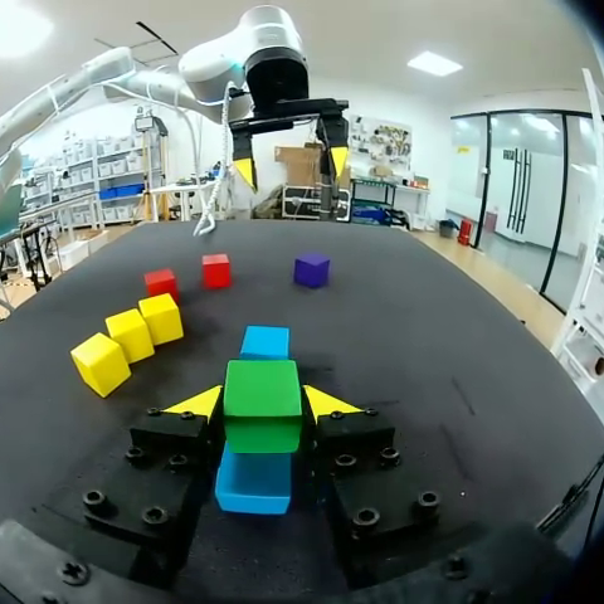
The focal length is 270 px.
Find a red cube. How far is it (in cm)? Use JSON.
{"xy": [215, 264], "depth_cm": 29.6}
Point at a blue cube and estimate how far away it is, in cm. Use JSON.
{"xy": [266, 342], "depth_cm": 17.1}
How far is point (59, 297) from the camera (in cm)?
27.2
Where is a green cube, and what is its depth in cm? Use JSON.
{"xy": [262, 389], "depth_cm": 9.6}
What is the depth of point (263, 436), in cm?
8.9
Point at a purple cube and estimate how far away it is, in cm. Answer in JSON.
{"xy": [310, 264], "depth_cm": 30.2}
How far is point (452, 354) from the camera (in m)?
0.20
